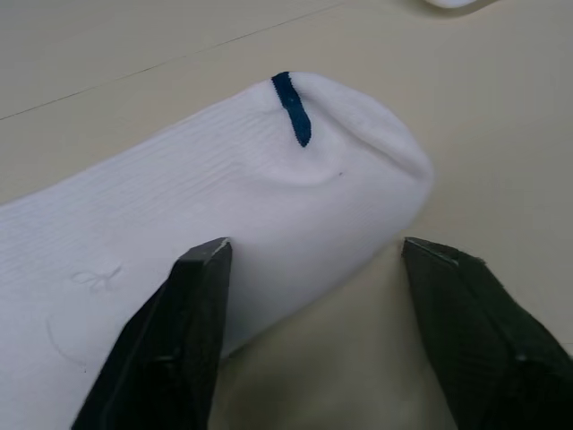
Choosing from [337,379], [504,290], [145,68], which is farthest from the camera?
[145,68]

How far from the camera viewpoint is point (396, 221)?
0.10 m

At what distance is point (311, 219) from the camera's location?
97 millimetres

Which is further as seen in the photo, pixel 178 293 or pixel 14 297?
pixel 14 297

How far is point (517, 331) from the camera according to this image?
6.0 centimetres

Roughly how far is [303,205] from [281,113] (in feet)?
0.10

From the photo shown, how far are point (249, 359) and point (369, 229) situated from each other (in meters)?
0.05

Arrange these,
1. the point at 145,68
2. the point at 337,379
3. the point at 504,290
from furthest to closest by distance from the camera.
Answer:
1. the point at 145,68
2. the point at 337,379
3. the point at 504,290

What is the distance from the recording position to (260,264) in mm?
96

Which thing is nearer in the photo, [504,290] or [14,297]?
[504,290]

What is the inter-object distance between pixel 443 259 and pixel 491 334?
2.0 centimetres

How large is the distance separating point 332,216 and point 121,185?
6.4 cm

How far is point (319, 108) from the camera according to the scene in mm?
108

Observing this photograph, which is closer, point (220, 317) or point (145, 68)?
point (220, 317)

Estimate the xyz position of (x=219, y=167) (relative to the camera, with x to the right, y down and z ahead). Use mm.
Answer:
(-20, -14, 107)

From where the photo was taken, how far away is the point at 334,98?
0.11m

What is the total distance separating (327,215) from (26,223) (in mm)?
95

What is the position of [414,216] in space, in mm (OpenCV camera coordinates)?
(36, 1, 102)

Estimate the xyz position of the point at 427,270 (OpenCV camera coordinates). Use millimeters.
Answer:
(33, 13, 83)

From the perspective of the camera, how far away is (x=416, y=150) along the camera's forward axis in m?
0.10

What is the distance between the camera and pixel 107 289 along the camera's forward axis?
95mm

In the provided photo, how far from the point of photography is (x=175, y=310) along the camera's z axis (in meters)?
0.07

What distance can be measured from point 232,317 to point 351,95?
7.2 cm
